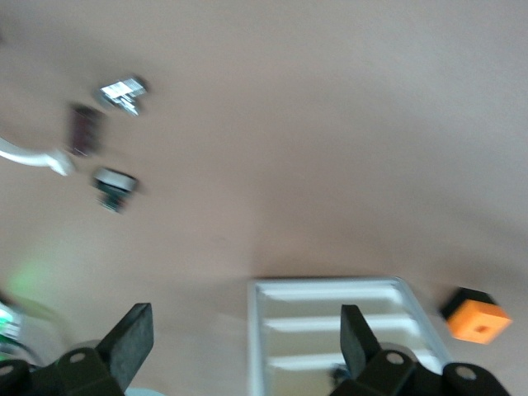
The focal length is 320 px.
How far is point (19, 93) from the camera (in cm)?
40.0
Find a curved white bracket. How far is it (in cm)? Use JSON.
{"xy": [29, 156], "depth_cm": 43.2}
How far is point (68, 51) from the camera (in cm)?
37.8
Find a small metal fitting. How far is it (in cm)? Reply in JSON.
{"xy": [122, 91], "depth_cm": 39.2}
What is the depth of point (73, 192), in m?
0.477
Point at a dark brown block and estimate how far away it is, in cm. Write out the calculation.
Location: (83, 127)
Endpoints: (84, 157), (87, 106)
Span in the image = sqrt((87 - 84)^2 + (157 - 106)^2) = 51 px
True span ≈ 6.7 cm
Distance from the camera = focal length * true span / span in the image = 320 * 6.7 / 51 = 42.0 cm
